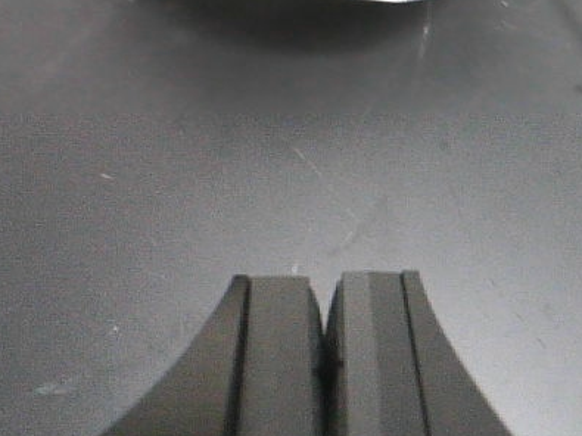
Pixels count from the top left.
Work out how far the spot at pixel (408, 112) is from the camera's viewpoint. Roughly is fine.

36 cm

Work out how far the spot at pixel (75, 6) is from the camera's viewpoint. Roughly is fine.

34 cm

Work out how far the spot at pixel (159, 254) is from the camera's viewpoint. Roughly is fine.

30 cm

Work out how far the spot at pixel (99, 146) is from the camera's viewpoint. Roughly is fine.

31 cm

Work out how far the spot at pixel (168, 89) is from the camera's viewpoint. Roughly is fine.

33 cm

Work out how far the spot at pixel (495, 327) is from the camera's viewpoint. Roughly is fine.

32 cm

